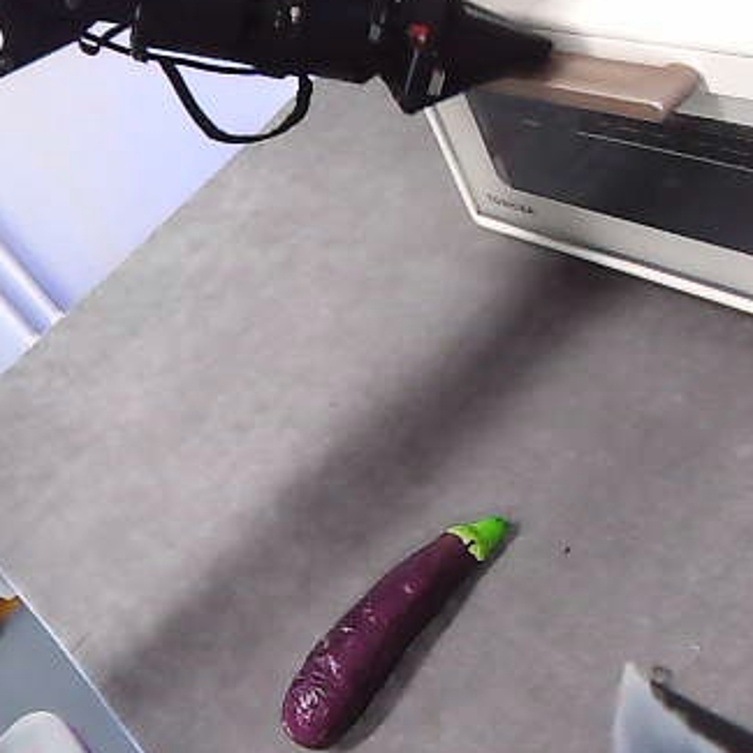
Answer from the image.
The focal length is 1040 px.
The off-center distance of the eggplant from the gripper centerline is 6 cm to the right.
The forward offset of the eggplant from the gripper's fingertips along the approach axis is 38 cm.
